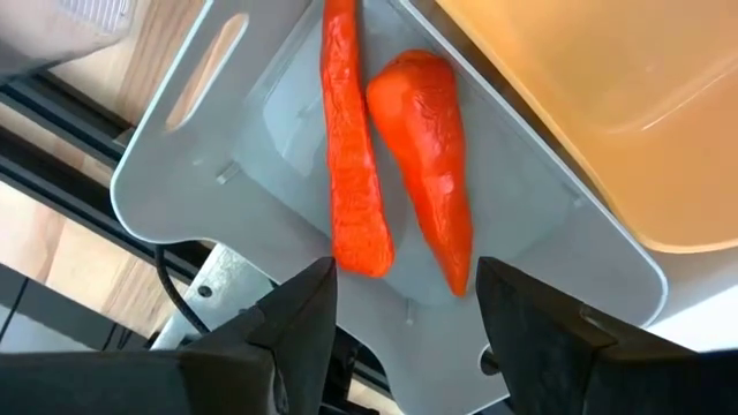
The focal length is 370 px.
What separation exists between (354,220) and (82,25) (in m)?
0.18

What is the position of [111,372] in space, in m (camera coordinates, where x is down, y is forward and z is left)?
(0.016, 0.036, 0.025)

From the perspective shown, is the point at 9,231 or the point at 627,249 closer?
the point at 627,249

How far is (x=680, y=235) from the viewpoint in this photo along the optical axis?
13.5 cm

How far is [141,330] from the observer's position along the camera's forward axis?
0.31m

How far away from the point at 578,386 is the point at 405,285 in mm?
191

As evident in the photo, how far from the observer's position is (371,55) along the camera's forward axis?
0.602 ft

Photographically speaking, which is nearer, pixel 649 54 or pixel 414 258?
pixel 649 54

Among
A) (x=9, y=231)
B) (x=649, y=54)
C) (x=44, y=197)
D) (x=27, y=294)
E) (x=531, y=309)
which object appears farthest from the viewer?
(x=27, y=294)

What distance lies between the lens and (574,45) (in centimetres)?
17.3

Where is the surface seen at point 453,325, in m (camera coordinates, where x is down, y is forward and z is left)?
(0.070, 0.227, -0.049)

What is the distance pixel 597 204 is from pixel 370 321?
0.14m

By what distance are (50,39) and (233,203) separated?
0.440ft

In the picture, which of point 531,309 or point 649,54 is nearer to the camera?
point 531,309

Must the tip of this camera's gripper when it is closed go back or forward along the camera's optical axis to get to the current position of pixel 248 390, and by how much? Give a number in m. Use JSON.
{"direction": "back", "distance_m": 0.060}

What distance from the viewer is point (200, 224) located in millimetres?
183

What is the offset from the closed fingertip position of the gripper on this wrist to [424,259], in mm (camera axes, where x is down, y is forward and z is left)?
(12, 130, -23)

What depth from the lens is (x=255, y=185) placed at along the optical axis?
0.730ft

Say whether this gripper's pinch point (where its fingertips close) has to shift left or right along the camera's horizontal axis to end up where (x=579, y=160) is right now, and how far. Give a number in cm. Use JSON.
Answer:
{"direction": "right", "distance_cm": 7.2}

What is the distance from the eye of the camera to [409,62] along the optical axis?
0.16m

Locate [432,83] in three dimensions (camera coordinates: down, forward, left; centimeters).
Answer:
(-5.5, 16.0, -2.6)

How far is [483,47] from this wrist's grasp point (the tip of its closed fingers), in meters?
0.09

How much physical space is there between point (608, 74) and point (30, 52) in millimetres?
306

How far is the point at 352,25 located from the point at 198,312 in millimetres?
213

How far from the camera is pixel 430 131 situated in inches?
6.57

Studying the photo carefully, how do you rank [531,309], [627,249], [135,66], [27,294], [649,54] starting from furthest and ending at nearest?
[27,294], [135,66], [649,54], [627,249], [531,309]

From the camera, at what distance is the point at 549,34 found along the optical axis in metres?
0.17
